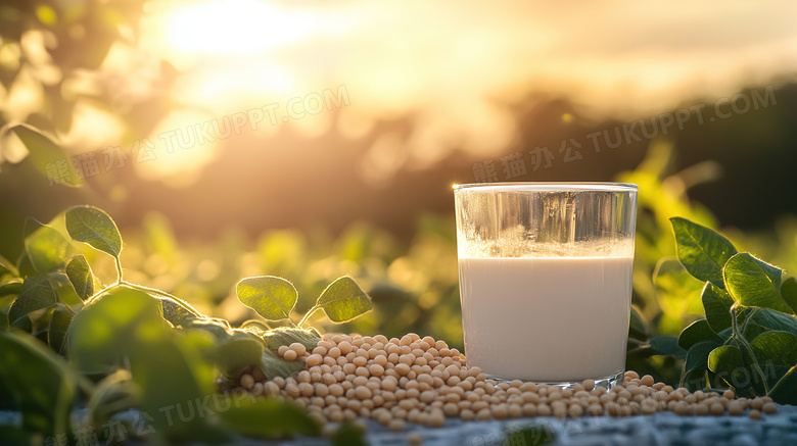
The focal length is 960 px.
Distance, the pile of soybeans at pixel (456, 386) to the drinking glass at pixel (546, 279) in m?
0.07 meters
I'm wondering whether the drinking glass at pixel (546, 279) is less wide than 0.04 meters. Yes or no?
no
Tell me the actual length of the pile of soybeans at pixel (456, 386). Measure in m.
0.23 meters
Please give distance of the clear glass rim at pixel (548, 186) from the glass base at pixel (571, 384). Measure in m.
0.10 meters
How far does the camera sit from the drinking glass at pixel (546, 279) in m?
0.46 meters
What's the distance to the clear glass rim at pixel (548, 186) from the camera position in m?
0.47 meters
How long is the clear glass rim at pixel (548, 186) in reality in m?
0.09 meters
